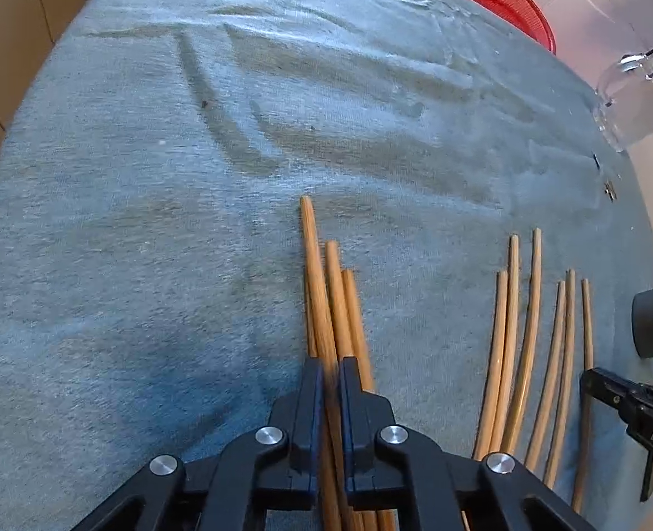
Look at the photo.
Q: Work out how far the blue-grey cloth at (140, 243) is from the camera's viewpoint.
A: Roughly 12.4 centimetres from the viewpoint.
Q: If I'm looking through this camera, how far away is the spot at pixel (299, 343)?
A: 13.6 centimetres or so.
